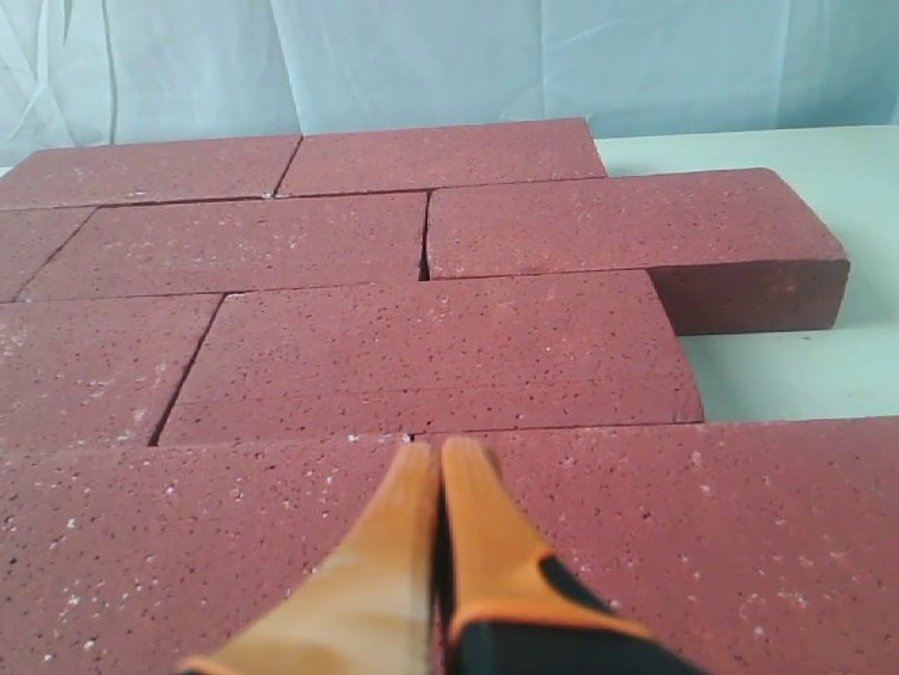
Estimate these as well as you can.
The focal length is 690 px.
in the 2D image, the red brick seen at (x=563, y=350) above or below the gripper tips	above
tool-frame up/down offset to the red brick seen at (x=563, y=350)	2.5 inches down
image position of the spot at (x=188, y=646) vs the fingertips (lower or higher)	lower
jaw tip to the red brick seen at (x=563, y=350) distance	8.6 inches
